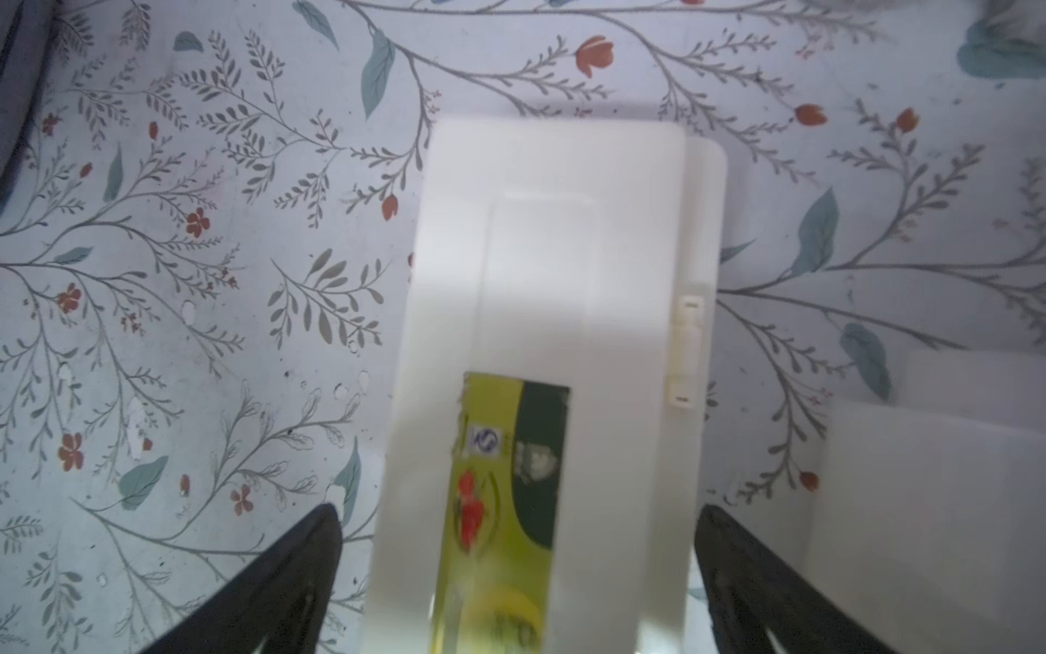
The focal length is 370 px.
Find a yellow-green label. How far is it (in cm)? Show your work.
Position in the image: (499, 523)
Opposite edges: (445, 512), (554, 524)
Apparent span = √((554 − 445)² + (524 − 512)²) = 110 px
Physical span ≈ 3.0 cm
Depth = focal length × physical span ÷ apparent span = 370 × 3.0 ÷ 110 = 10.1 cm
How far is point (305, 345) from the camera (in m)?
0.163
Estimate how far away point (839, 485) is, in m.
0.113
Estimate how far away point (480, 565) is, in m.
0.098
